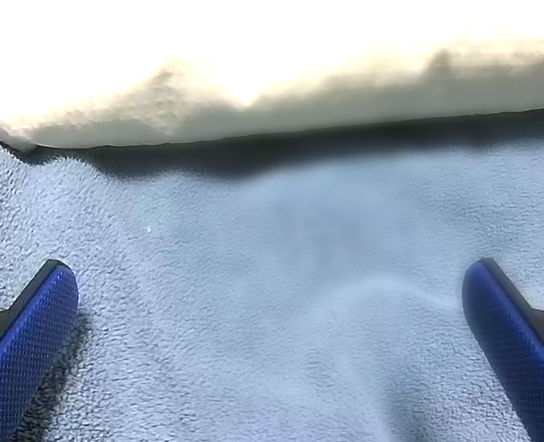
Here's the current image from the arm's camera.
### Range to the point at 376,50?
7 in

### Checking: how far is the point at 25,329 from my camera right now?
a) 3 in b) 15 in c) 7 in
a

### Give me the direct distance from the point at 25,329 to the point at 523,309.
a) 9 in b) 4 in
b

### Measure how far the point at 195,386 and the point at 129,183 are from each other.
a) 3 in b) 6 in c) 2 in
a

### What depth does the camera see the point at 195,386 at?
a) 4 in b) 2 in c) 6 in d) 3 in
c

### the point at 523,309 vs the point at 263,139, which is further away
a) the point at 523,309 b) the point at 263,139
b

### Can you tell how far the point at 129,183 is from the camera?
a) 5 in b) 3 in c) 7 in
c

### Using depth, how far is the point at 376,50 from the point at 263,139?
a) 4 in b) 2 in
b

